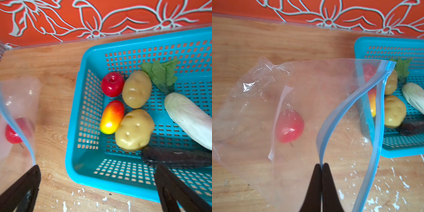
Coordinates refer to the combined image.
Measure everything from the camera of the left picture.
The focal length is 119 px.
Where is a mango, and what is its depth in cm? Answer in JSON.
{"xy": [112, 117], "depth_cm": 27.4}
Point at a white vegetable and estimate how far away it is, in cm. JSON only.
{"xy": [197, 121], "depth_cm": 21.6}
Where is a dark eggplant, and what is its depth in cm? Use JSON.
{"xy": [184, 157], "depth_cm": 21.9}
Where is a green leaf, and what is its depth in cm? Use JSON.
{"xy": [162, 73], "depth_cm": 27.8}
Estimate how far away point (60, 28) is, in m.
0.457
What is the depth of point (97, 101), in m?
0.308
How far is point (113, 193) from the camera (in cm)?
26.5
